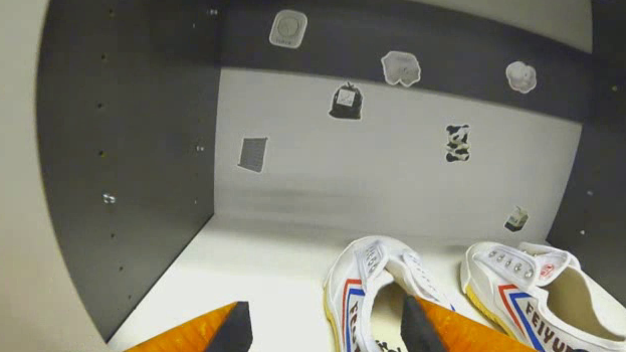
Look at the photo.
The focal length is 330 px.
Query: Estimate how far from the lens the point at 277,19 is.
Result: 31 cm
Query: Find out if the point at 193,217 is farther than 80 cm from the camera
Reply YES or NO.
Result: NO
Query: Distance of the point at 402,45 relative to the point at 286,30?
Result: 13 cm
